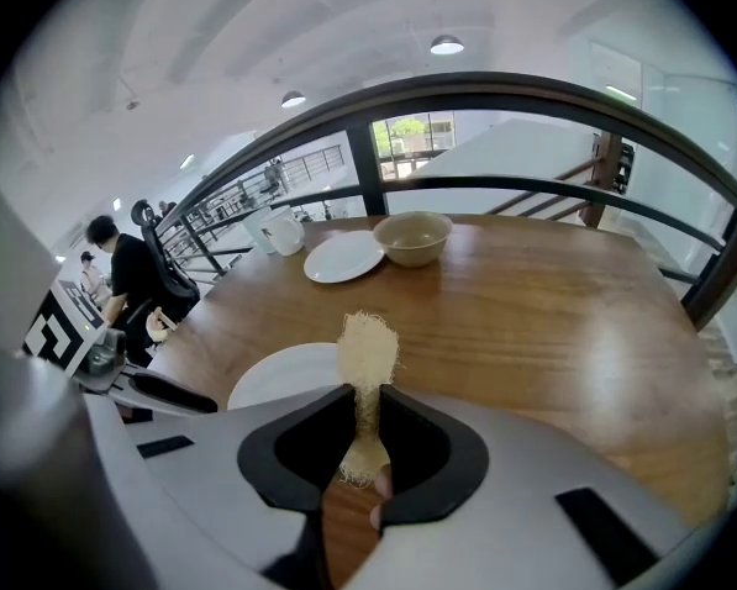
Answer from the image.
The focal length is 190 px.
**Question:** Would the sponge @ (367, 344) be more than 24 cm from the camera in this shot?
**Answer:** no

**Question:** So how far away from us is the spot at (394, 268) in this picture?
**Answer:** 28.5 cm

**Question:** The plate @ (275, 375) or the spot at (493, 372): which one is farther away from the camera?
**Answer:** the plate @ (275, 375)

